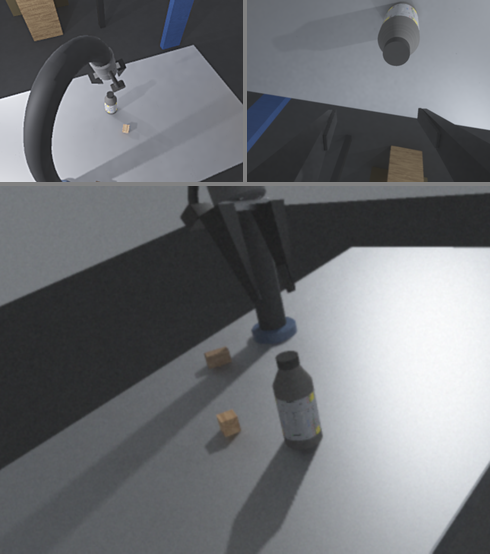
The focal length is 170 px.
Q1. Which one is closer to the lens, point 276,114 or the bottle seen at 399,34, in this image?
A1. the bottle seen at 399,34

Q2. how far away is point 485,94 from the camera in this shot
A rough figure will do.
A2. about 35 centimetres

Q3. Estimate how far from the lens point 442,181 is. A rough figure will do.
A3. about 215 centimetres

Q4. what is distance between point 442,181 and the bottle seen at 399,34
A rough figure will do.
A4. about 247 centimetres

